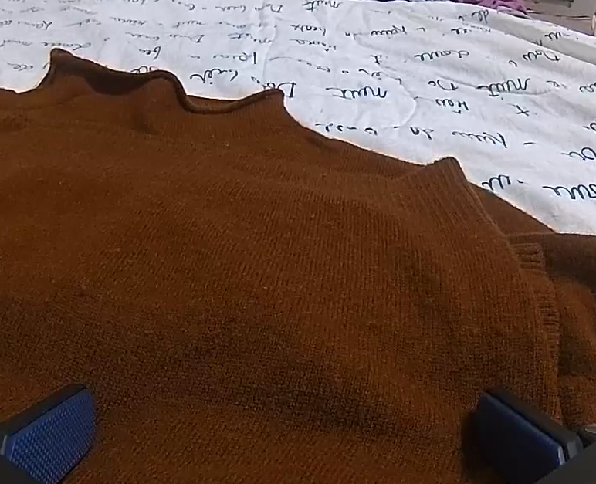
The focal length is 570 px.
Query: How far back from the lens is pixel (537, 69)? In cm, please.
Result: 48.4 cm.
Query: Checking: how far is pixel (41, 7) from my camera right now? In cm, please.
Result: 56.2 cm.
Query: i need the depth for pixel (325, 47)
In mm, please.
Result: 495 mm.
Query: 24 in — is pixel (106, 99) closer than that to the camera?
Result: Yes.
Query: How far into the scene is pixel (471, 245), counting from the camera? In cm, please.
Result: 18.8 cm.
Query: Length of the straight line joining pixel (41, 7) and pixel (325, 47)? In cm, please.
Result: 33.1 cm.
